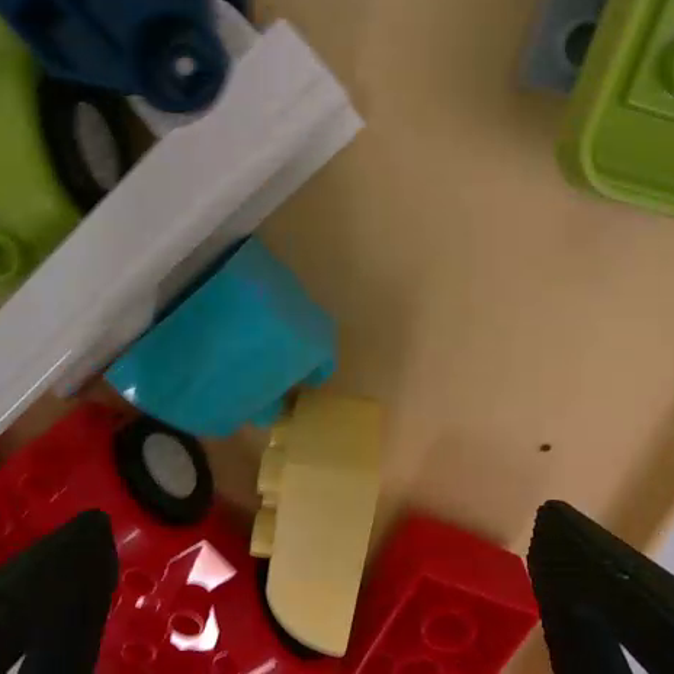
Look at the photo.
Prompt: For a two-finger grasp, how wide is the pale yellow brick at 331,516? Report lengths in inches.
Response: 0.9 inches

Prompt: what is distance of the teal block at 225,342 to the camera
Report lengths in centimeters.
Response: I'd say 10.6 centimeters.

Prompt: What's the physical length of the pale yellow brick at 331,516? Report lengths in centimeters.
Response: It comes to about 5.2 centimeters.

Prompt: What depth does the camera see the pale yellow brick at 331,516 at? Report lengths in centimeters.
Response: Roughly 11.0 centimeters.

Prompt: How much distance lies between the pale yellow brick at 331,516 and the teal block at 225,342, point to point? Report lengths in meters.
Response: It's about 0.039 meters.

